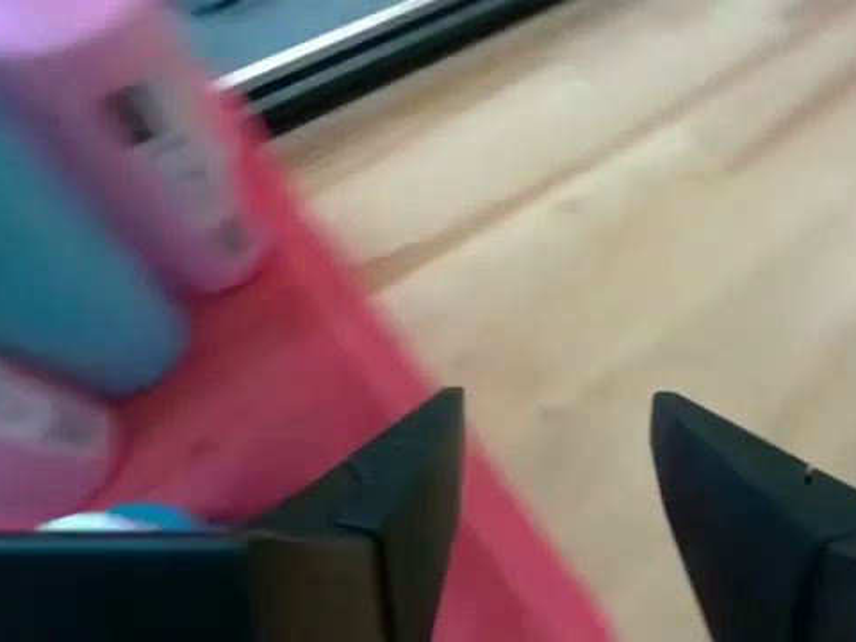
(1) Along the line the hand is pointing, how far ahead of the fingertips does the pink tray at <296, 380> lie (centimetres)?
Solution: 11.8 centimetres
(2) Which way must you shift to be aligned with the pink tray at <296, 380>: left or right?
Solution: left
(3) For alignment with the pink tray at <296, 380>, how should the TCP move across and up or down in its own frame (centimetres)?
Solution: left: 9.7 centimetres, down: 4.7 centimetres
